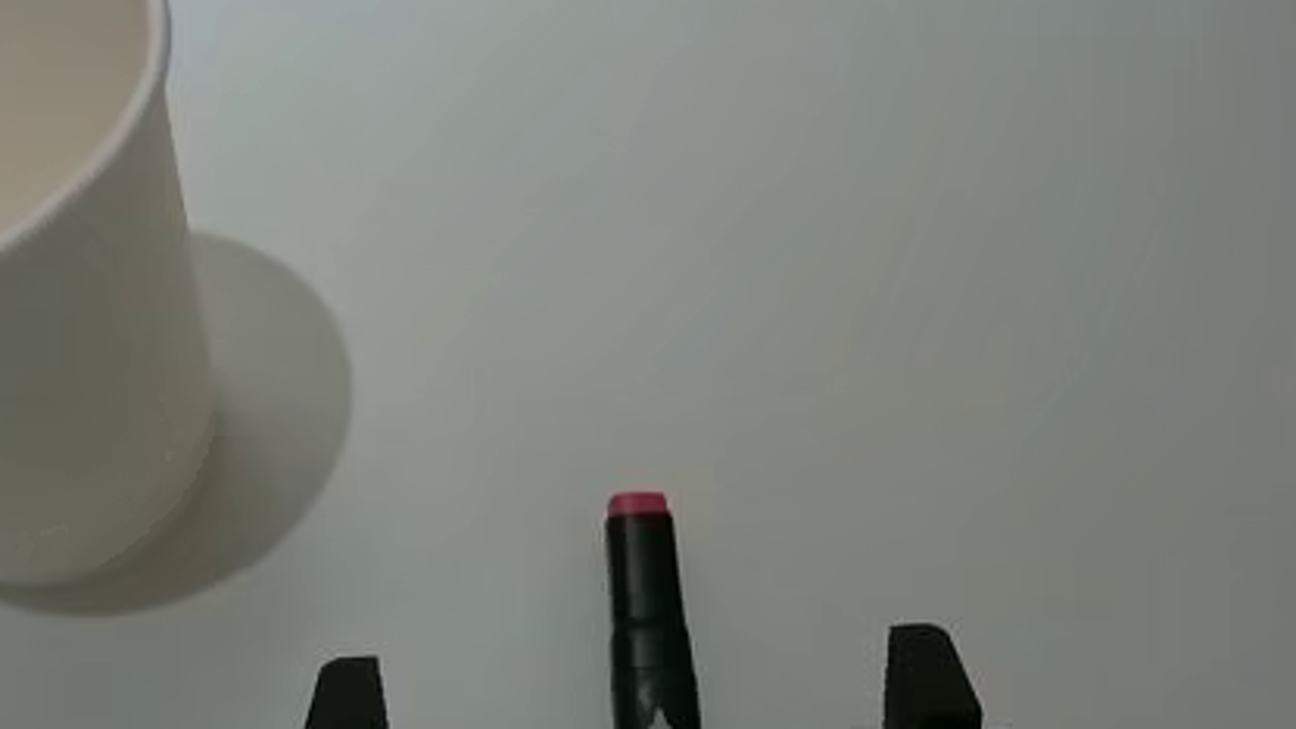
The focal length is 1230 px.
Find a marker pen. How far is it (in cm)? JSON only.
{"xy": [652, 649], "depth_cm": 22.8}
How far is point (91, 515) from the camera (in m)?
0.23
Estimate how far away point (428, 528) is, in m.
0.26
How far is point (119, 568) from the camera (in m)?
0.25
